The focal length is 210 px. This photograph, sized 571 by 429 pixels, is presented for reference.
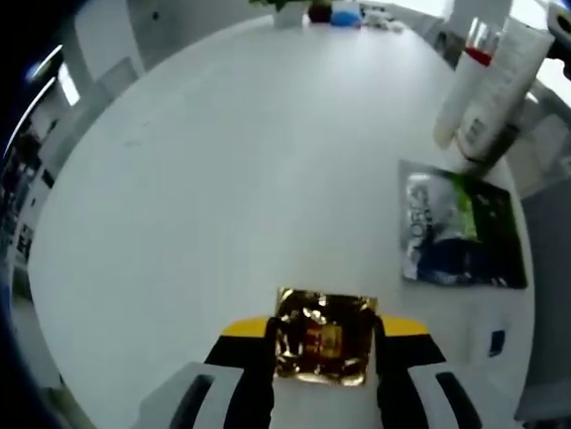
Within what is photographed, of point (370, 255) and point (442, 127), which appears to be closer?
point (370, 255)

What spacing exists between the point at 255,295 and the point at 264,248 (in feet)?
0.11

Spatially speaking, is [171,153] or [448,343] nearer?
[448,343]

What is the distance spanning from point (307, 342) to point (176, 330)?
0.336 feet

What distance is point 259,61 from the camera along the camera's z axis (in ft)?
1.19

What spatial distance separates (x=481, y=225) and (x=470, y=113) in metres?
0.10

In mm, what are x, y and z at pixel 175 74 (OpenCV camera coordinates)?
(-325, -391, 439)

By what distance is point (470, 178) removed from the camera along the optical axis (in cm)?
15.4

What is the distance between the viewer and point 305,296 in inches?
4.83

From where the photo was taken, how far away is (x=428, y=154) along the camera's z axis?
180 mm

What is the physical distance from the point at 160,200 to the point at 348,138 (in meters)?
0.21

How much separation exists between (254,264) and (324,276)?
2.01 inches

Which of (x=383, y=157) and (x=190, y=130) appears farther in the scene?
(x=190, y=130)

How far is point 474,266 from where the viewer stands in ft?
0.38

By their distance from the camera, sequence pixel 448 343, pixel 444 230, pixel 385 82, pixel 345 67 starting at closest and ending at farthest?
pixel 448 343 < pixel 444 230 < pixel 385 82 < pixel 345 67

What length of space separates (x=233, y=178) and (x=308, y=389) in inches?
7.18

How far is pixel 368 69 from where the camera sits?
11.79 inches

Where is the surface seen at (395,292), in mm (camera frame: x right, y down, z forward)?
(74, 53, 123)

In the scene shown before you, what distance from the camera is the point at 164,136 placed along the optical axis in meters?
0.26

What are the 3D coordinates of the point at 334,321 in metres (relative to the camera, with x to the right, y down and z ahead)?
(0.028, 0.063, 0.111)

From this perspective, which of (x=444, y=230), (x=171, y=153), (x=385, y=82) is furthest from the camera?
(x=385, y=82)

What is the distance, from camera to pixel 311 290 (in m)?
0.13

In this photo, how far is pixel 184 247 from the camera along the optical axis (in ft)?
0.54
